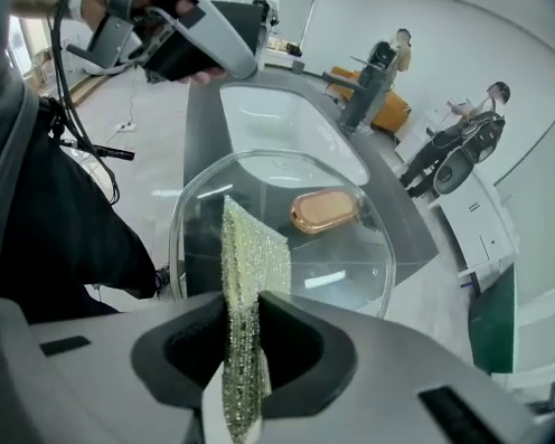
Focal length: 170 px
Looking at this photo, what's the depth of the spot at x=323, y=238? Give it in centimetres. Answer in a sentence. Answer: The distance from the camera to the spot at x=323, y=238 is 23.1 centimetres.
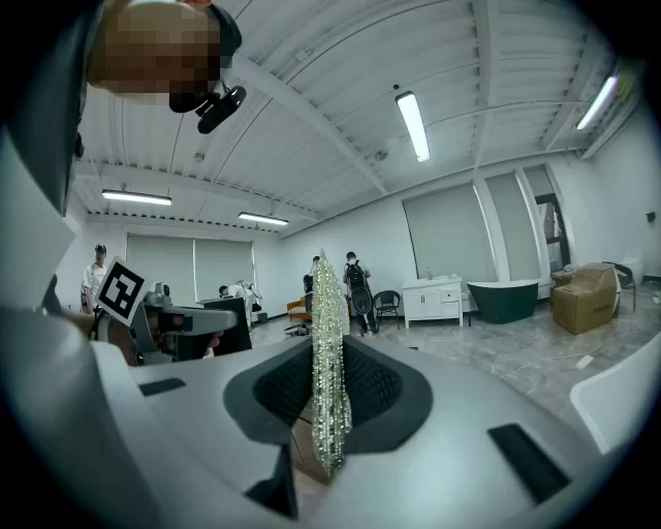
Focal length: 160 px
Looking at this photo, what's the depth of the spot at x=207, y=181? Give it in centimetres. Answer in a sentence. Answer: The distance from the camera to the spot at x=207, y=181 is 194.2 centimetres.
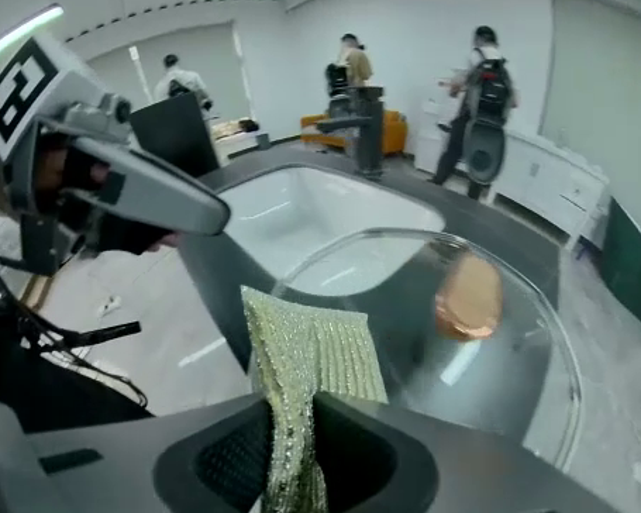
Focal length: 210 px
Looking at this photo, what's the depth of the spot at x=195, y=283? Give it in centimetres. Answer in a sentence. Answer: The distance from the camera to the spot at x=195, y=283 is 23.3 centimetres.
